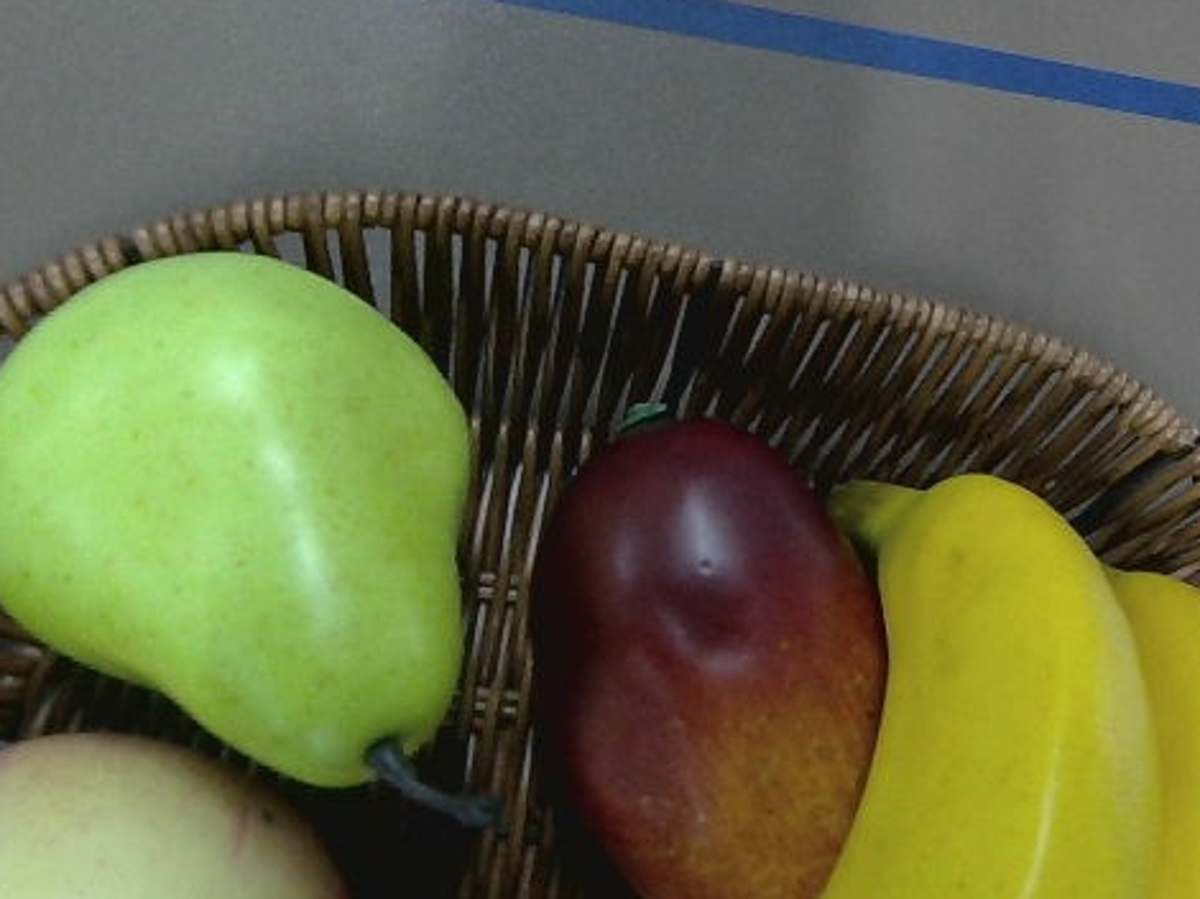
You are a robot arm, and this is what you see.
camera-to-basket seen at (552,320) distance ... 23 cm
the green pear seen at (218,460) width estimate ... 8 cm
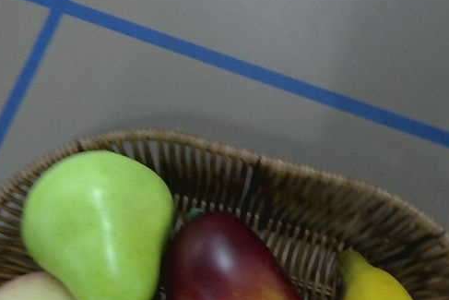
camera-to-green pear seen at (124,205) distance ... 21 cm
